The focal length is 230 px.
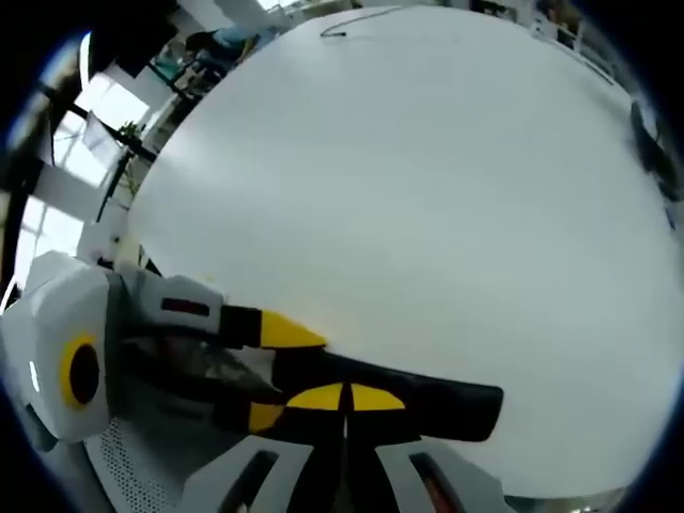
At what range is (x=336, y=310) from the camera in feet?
0.508

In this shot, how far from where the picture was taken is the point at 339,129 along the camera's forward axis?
199 mm

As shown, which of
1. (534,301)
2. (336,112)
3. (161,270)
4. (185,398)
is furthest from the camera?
(161,270)

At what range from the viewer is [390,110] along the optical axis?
186mm

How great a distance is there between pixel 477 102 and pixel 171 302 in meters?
0.311

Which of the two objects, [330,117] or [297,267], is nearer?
[297,267]

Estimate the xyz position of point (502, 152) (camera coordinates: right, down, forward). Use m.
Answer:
(0.139, -0.108, 0.139)

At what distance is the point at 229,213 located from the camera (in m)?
0.219

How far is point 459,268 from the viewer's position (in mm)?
135

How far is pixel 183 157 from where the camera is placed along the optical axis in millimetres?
335

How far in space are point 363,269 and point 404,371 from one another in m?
0.073

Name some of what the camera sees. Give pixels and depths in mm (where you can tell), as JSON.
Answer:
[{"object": "remote", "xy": [454, 402], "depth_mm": 104}, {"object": "cable", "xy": [353, 19]}]

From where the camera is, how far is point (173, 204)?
286 millimetres

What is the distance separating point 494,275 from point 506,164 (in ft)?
0.331

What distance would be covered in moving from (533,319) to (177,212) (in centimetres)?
43.5

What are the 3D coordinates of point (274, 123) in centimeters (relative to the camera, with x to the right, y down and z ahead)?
(-9.3, -20.3, 24.2)

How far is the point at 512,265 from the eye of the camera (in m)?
0.123

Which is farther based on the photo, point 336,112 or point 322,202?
point 336,112
